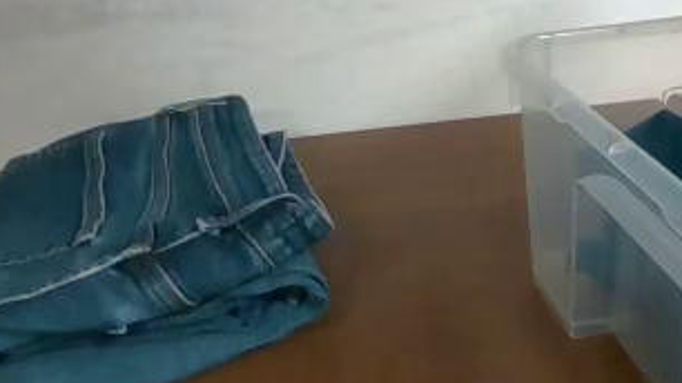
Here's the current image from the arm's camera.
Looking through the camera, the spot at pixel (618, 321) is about 34.6 centimeters away.
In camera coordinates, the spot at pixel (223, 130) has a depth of 49.2 centimeters.
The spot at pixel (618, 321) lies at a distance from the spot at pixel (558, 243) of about 4.7 centimeters.
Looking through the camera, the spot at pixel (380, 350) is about 37.3 centimeters away.
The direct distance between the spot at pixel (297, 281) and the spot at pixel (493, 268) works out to 12.1 centimeters.
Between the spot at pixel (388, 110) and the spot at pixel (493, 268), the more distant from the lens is the spot at pixel (388, 110).
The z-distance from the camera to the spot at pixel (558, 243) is 36.0 centimeters.
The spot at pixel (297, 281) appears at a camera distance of 38.7 centimeters.
